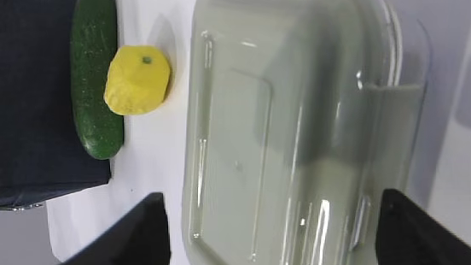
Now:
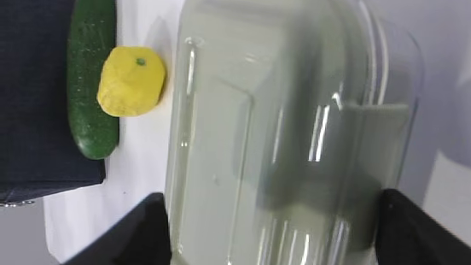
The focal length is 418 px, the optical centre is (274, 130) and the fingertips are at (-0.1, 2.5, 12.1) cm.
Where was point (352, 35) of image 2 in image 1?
[369, 21]
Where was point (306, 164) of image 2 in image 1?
[329, 146]
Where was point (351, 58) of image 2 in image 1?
[368, 43]
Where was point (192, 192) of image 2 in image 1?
[214, 180]
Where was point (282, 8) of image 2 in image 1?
out of view
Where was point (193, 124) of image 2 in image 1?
[210, 114]
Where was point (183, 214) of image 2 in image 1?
[204, 202]
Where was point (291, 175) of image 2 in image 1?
[314, 159]
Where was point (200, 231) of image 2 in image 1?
[224, 216]
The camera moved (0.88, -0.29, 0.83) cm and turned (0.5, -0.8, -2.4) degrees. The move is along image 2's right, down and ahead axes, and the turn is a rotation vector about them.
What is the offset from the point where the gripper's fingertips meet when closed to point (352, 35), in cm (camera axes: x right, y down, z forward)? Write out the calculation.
Match in image 1: (369, 21)
Lens distortion: small
Without the rotation = (369, 21) rotated by (-0.5, 0.8, 2.4) degrees = (379, 29)
Shift in x = 379 − 352 = 27 px
Pixels from centre = 379 − 274 = 105 px
Depth = (focal length × move right − pixels from centre × move ahead) / shift = (418 × 0.88 − 105 × 0.83) / 27 = (367.84 − 87.15) / 27 = 280.69 / 27 = 10.4 cm
Right of the camera = (x − centre x) × depth / focal length = (352 − 274) × 10.4 / 418 = 1.9 cm
Down from the camera = (y − centre y) × depth / focal length = (35 − 130) × 10.4 / 418 = -2.4 cm
Offset = (right, down, depth) − fingertips = (1.9, -2.4, 10.4) − (-0.1, 2.5, 12.1) = (2.0, -4.9, -1.7) cm
Would the fingertips close on that exact spot? no
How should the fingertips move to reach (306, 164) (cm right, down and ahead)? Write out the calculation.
Match in image 1: (329, 146)
Lens distortion: small
Without the rotation = (329, 146) rotated by (-0.5, 0.8, 2.4) degrees = (334, 152)
Shift in x = 334 − 306 = 28 px
Pixels from centre = 334 − 274 = 60 px
Depth = (focal length × move right − pixels from centre × move ahead) / shift = (418 × 0.88 − 60 × 0.83) / 28 = (367.84 − 49.8) / 28 = 318.04 / 28 = 11.4 cm
Right of the camera = (x − centre x) × depth / focal length = (306 − 274) × 11.4 / 418 = 0.9 cm
Down from the camera = (y − centre y) × depth / focal length = (164 − 130) × 11.4 / 418 = 0.9 cm
Offset = (right, down, depth) − fingertips = (0.9, 0.9, 11.4) − (-0.1, 2.5, 12.1) = (1.0, -1.6, -0.7) cm
Would the fingertips close on that exact spot? maybe
